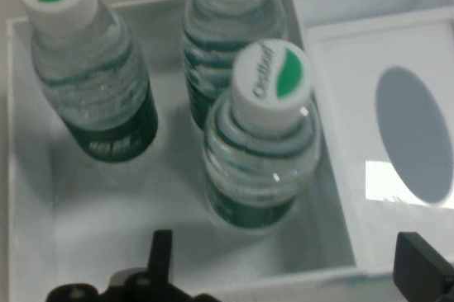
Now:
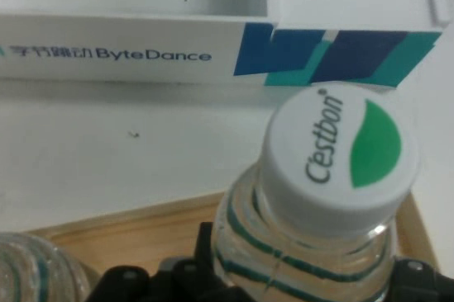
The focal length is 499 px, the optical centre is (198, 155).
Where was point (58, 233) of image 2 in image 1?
out of view
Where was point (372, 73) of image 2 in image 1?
out of view
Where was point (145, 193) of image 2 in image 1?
out of view
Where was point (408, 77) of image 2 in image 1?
out of view
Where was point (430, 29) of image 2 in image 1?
out of view
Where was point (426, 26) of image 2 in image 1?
out of view
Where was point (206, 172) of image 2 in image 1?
out of view
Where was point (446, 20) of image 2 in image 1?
out of view
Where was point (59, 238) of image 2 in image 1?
out of view
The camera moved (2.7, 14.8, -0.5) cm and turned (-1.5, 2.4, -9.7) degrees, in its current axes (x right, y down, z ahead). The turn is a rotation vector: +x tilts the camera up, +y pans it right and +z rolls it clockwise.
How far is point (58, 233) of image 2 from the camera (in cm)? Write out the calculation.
Same point in image 1: out of view, so can't triangulate
Depth by eye: about 32.1 cm
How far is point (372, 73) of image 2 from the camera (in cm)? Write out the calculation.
Same point in image 1: out of view, so can't triangulate
Depth by eye: about 34.5 cm
